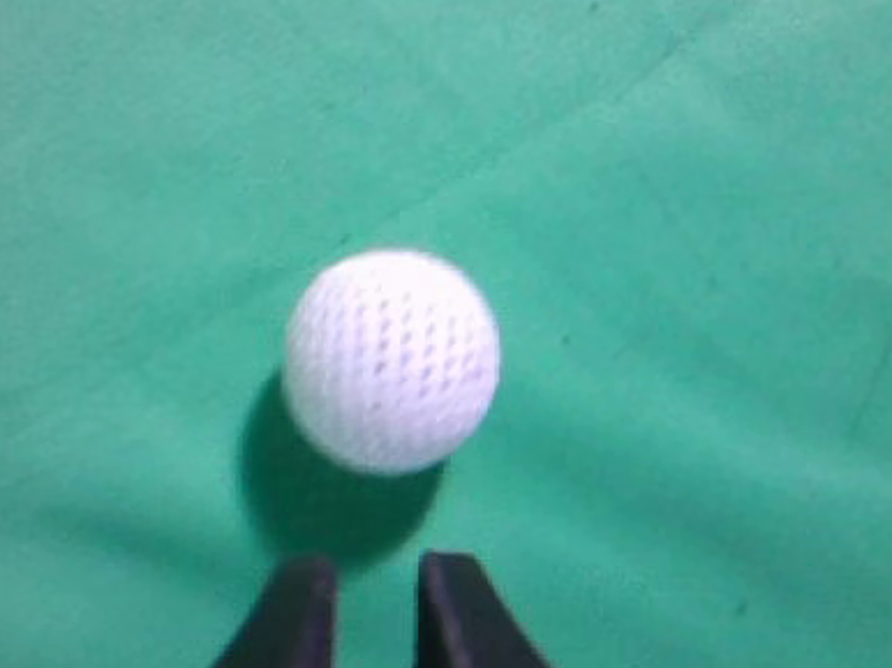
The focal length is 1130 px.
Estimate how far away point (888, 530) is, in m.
0.24
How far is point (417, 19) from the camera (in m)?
0.25
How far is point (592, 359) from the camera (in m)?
0.24
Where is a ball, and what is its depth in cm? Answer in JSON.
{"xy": [391, 375], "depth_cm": 19.7}
